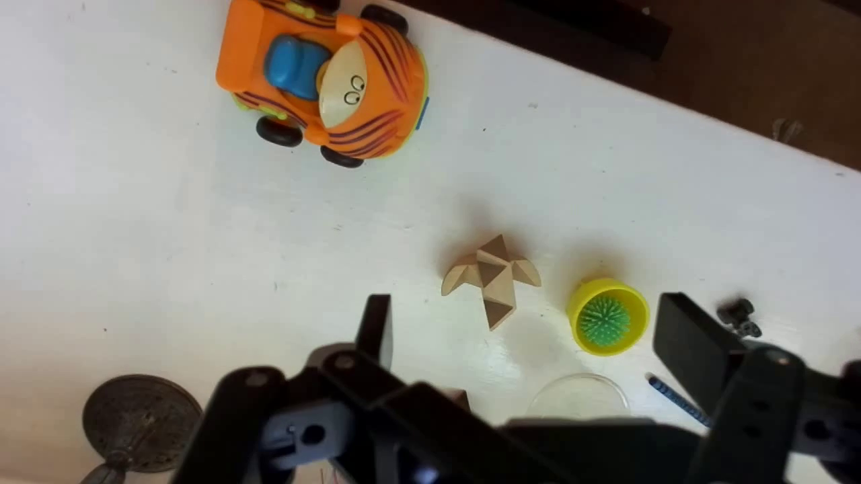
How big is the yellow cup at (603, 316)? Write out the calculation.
Actual size ≈ 5.6 cm
Edge pixels: (570, 325), (648, 306)
Size in the image = √((648 - 570)² + (325 - 306)²) = 80 px
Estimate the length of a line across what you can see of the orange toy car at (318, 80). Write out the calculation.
Actual size ≈ 11.6 cm
Edge pixels: (216, 67), (427, 94)
Size in the image = √((427 - 216)² + (94 - 67)²) = 213 px
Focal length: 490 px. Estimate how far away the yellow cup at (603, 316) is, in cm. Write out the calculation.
Distance from the camera = focal length × actual size / size in the image = 490 × 5.6 / 80 = 34.3 cm
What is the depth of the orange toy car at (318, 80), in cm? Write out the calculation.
Distance from the camera = focal length × actual size / size in the image = 490 × 11.6 / 213 = 26.7 cm
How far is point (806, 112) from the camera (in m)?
1.159
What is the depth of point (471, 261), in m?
0.353
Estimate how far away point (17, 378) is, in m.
0.380
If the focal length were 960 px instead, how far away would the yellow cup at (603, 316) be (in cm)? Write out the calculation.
Distance from the camera = focal length × actual size / size in the image = 960 × 5.6 / 80 = 67.2 cm
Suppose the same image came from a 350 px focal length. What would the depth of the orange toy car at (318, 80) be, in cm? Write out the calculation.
Distance from the camera = focal length × actual size / size in the image = 350 × 11.6 / 213 = 19.1 cm
